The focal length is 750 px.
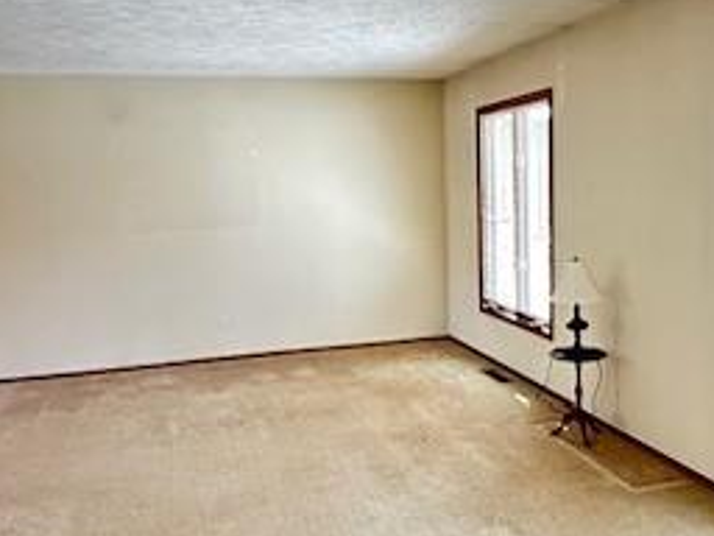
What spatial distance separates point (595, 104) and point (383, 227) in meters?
2.72

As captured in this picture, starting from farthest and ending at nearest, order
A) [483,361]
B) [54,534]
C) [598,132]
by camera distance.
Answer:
[483,361]
[598,132]
[54,534]

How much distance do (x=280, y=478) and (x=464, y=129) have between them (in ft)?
11.1

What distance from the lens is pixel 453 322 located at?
21.7 feet

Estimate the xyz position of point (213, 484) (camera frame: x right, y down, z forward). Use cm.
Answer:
(-67, 105, 367)

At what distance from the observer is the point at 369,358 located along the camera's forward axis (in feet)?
20.0

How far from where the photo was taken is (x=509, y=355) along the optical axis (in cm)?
546

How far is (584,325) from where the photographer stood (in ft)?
13.6

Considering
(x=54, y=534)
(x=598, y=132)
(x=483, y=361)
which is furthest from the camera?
(x=483, y=361)

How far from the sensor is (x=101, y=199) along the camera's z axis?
6.01 metres

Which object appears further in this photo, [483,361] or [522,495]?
[483,361]

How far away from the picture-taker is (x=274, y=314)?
639 cm

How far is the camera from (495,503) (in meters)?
3.26

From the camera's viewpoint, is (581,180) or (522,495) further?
(581,180)

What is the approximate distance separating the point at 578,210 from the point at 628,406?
1153 millimetres

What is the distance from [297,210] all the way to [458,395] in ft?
7.32

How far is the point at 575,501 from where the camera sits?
324 cm

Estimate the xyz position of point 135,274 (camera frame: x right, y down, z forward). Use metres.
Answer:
(-1.72, 0.07, 6.13)

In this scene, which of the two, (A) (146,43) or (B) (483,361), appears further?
(B) (483,361)

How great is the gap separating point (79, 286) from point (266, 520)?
3.43m

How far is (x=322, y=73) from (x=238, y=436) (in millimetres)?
2948

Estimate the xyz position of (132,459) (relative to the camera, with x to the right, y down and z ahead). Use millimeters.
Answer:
(-1170, 1025, 4090)

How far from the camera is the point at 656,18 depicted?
3479 millimetres
